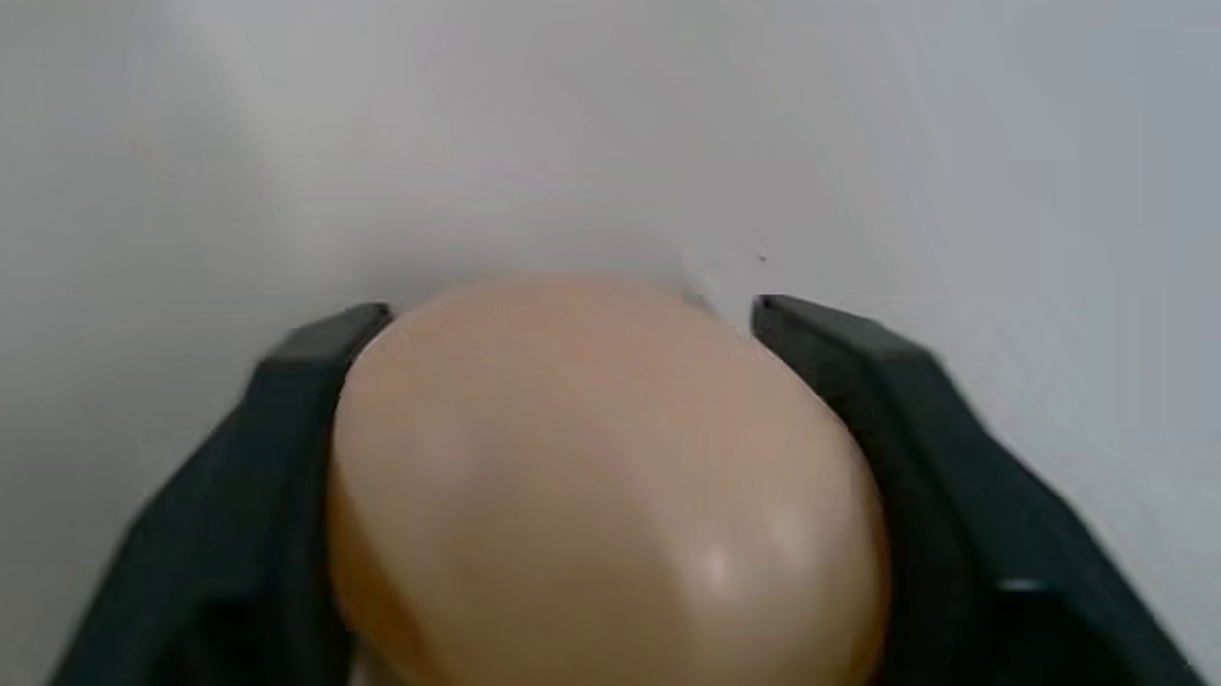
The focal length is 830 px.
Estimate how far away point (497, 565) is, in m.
0.062
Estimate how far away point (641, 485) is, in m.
0.061
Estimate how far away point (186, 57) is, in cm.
14.0
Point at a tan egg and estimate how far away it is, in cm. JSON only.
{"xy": [605, 529], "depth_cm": 6.0}
